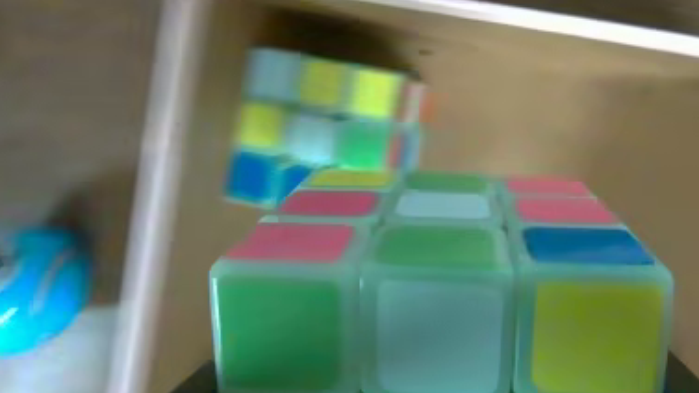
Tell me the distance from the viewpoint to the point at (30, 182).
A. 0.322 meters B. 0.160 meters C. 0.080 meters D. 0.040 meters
A. 0.322 meters
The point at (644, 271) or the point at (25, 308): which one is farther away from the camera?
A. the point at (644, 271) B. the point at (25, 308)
B. the point at (25, 308)
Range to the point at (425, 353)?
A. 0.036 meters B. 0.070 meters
B. 0.070 meters
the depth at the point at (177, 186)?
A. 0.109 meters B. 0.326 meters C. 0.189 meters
C. 0.189 meters
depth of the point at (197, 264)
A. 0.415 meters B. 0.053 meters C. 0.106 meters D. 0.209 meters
D. 0.209 meters
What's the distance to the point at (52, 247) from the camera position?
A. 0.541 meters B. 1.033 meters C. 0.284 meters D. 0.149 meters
C. 0.284 meters
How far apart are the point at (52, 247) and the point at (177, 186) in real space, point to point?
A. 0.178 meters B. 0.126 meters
B. 0.126 meters
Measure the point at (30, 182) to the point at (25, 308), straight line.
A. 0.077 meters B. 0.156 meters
A. 0.077 meters
